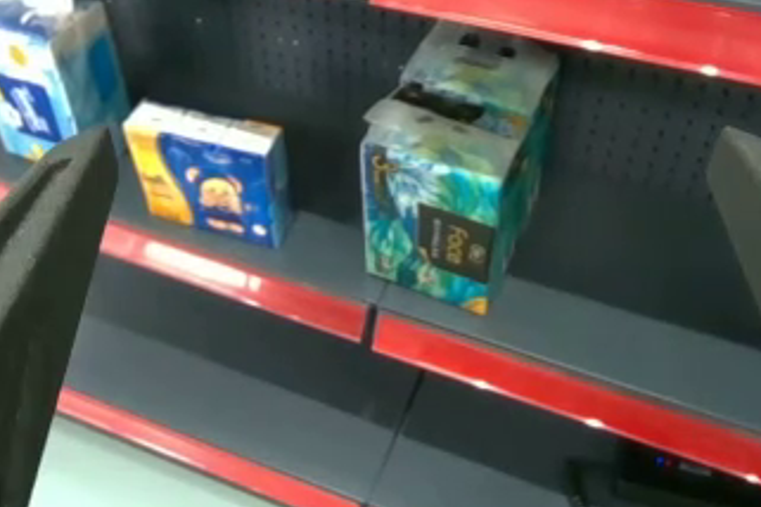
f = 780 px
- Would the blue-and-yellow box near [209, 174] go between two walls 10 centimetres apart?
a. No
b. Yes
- a
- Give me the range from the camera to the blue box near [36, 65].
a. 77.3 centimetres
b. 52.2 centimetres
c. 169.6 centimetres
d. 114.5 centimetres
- a
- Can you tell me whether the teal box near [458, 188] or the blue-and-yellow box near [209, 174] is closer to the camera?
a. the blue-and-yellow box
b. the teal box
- b
